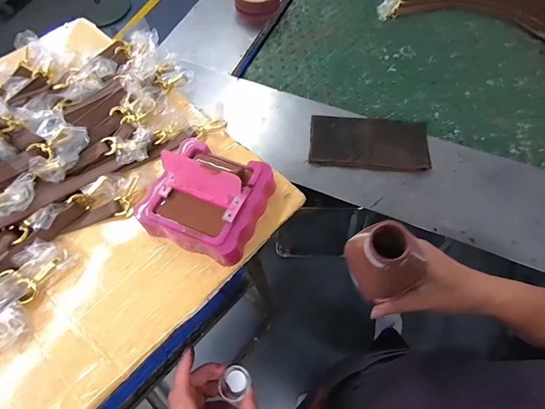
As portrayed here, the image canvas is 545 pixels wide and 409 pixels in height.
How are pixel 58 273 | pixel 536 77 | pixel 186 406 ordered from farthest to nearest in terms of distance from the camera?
pixel 536 77 → pixel 58 273 → pixel 186 406

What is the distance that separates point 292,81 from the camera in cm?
75.0

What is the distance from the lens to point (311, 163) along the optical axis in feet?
2.02

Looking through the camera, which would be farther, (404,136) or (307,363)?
(307,363)

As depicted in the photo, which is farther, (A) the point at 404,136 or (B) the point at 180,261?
(A) the point at 404,136

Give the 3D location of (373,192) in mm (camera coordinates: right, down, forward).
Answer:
(193, -22, 583)

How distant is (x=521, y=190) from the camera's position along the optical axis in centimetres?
56.8

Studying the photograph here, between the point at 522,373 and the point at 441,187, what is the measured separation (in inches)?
15.32

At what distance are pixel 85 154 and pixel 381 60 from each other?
697mm

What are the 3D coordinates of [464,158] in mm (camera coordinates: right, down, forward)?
(385, -93, 602)

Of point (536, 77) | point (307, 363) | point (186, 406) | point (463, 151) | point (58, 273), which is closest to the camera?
point (186, 406)

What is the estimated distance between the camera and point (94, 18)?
2190 mm

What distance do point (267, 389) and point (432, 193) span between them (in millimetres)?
943

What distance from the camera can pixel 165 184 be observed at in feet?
1.05

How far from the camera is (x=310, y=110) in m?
0.68

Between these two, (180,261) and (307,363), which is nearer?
(180,261)

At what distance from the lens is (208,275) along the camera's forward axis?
31.4cm

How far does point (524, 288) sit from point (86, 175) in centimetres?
48.8

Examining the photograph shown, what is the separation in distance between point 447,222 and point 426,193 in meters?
0.06

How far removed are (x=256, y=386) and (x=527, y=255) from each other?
973mm

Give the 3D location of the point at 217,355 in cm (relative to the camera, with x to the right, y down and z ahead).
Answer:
(-19.3, 53.9, 113.4)

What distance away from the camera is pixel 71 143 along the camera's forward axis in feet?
1.16

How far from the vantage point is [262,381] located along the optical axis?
1.14 metres
